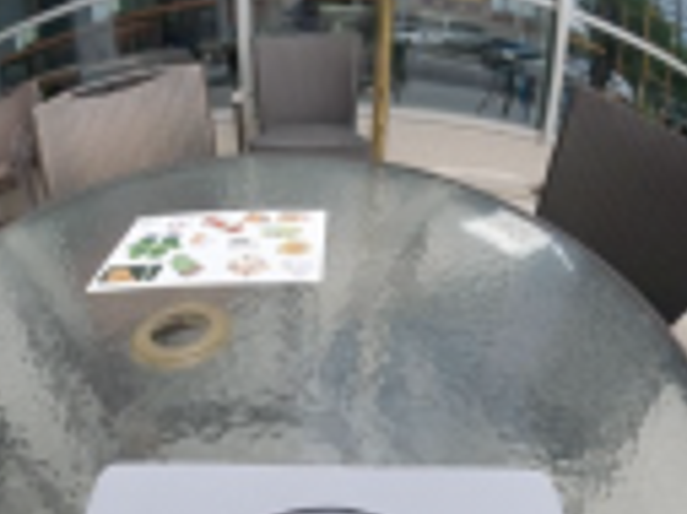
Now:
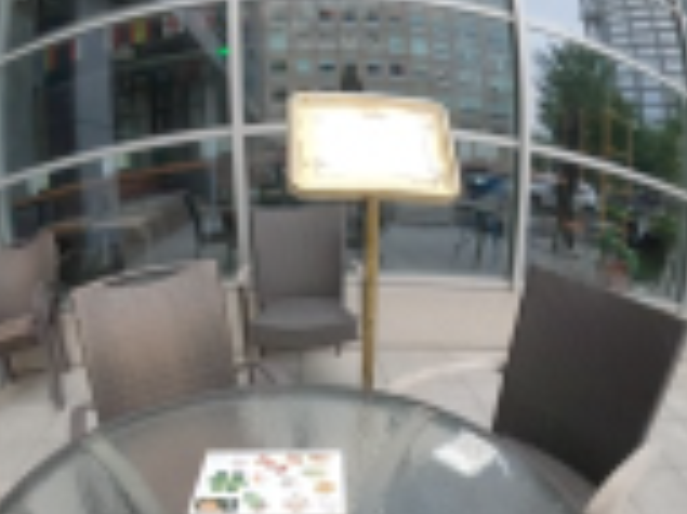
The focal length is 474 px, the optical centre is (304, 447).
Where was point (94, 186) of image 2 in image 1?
[87, 33]
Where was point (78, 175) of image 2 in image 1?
[69, 24]
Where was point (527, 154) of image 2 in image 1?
[564, 17]
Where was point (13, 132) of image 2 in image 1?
[0, 1]
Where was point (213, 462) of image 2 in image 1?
[142, 228]
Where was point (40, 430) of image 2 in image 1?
hidden
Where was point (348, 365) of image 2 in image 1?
hidden
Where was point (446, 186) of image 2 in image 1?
out of view
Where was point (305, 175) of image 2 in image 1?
out of view
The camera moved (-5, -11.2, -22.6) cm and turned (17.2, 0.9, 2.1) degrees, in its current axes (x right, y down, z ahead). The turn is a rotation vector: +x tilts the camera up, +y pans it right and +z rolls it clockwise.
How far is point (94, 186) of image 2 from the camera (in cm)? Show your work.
Same point in image 1: (87, 33)
Lens distortion: too large to triangulate
Estimated depth ≈ 255.6 cm
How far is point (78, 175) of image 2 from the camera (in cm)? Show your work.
Same point in image 1: (69, 24)
Lens distortion: too large to triangulate
Estimated depth ≈ 250.0 cm
